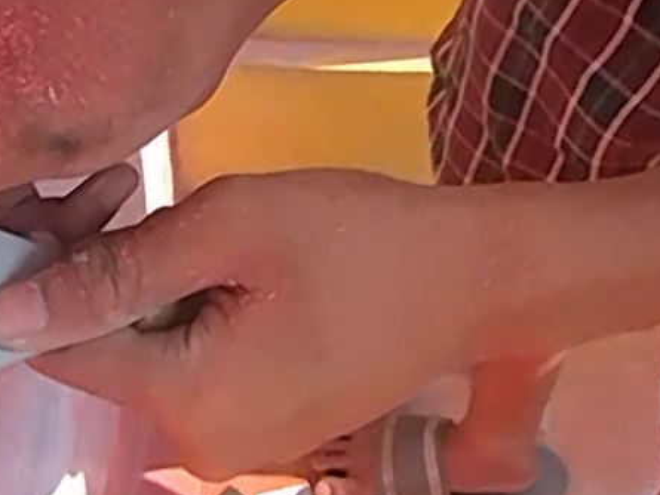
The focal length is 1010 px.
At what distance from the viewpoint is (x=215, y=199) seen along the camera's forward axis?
24.1 cm

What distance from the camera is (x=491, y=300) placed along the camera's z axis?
256 millimetres

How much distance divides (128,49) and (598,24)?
439 millimetres

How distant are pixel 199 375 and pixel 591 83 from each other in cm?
45.3

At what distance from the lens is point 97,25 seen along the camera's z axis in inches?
8.83

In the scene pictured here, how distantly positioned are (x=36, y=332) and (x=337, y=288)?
0.072m

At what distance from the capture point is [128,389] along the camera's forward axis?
0.241 meters

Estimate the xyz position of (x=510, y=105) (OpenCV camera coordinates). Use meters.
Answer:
(0.127, -0.102, 0.725)

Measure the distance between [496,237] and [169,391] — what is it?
0.088 metres

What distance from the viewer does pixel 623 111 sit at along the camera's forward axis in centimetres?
62.2

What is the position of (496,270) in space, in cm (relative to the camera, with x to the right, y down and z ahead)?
(4.0, 0.5, 25.5)

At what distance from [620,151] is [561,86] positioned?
0.055 meters

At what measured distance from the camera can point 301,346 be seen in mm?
246

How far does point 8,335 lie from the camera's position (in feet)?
0.755

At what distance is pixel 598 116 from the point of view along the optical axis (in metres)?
0.638

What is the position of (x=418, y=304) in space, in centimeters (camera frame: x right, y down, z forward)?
(2.1, 1.3, 25.3)

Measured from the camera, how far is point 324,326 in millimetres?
246
